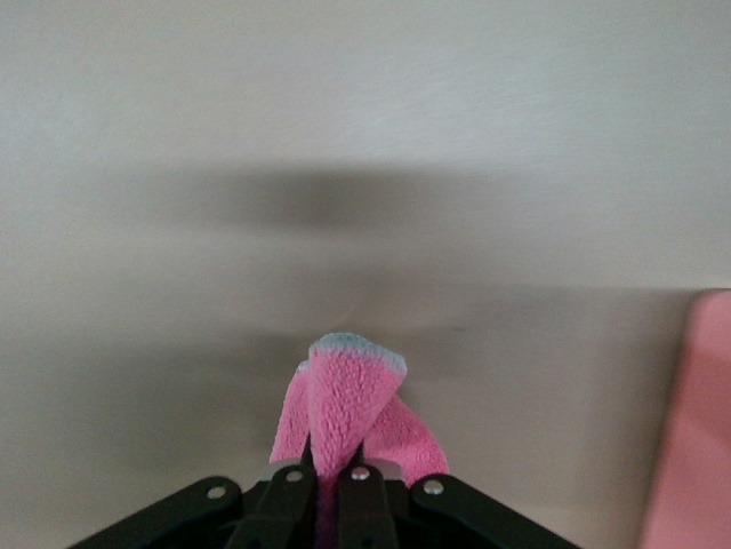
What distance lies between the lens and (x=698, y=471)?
0.21m

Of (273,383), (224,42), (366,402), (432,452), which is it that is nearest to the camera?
(366,402)

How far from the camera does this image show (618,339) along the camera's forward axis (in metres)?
0.24

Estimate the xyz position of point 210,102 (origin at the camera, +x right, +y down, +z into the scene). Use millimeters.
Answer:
(-82, -91, 229)

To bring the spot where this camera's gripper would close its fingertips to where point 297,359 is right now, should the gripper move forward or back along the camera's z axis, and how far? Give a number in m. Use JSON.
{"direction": "forward", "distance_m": 0.096}

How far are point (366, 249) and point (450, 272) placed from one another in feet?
0.16

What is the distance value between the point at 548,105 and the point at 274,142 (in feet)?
0.46

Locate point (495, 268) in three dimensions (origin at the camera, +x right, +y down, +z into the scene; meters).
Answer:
(0.068, -0.004, 0.238)

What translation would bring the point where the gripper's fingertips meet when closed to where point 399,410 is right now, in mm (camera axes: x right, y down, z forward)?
(23, -6, 13)

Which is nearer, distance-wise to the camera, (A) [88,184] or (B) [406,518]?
(B) [406,518]

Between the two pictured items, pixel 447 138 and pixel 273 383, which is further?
pixel 273 383

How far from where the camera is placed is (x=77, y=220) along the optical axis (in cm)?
25.0

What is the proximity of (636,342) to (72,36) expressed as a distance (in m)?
0.34

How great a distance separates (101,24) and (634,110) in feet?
0.89

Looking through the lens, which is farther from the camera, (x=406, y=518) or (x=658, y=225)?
(x=658, y=225)

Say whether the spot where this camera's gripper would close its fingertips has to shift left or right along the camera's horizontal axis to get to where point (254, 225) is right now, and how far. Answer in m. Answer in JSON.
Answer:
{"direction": "left", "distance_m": 0.052}

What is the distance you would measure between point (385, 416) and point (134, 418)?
0.19 m

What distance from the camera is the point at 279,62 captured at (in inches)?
8.74

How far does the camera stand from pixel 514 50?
212mm

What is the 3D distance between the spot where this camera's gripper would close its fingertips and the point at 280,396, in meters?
0.11

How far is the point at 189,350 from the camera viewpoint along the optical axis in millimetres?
264

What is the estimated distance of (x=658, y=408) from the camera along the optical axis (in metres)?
0.25

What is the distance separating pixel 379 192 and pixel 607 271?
127 millimetres

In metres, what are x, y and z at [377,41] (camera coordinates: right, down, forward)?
(0.005, -0.115, 0.216)

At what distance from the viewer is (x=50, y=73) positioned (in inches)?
9.14

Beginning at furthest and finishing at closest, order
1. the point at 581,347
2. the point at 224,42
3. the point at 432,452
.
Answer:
the point at 581,347 > the point at 224,42 > the point at 432,452

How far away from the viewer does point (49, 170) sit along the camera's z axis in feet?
0.80
